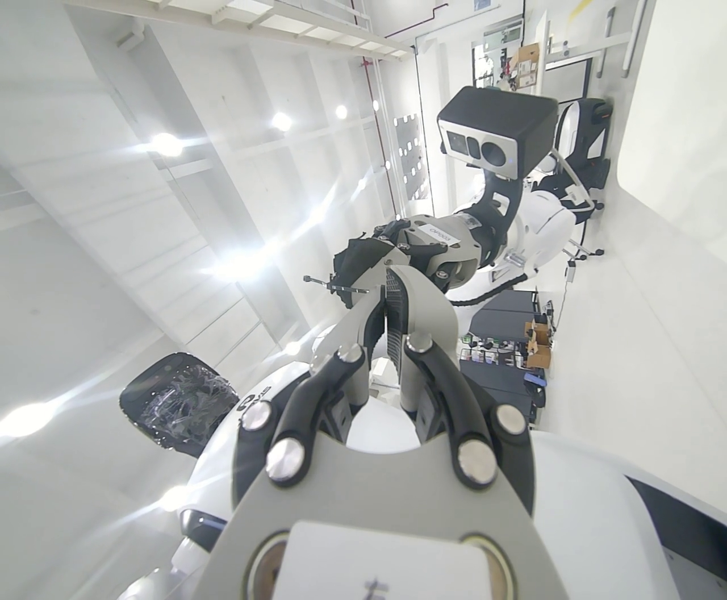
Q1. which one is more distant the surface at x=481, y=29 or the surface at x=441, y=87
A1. the surface at x=441, y=87

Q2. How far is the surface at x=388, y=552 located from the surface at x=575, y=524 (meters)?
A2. 0.35m

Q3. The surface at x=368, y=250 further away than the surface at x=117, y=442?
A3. no

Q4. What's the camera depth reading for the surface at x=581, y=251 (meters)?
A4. 2.80m

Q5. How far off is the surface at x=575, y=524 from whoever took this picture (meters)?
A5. 0.26m

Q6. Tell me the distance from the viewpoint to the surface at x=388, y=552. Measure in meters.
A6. 0.05m

